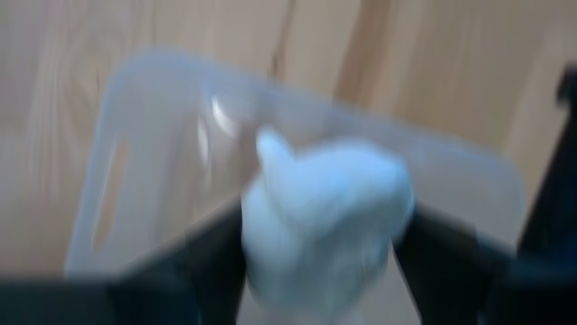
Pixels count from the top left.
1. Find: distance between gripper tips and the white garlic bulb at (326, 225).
Approximately 1.4 inches
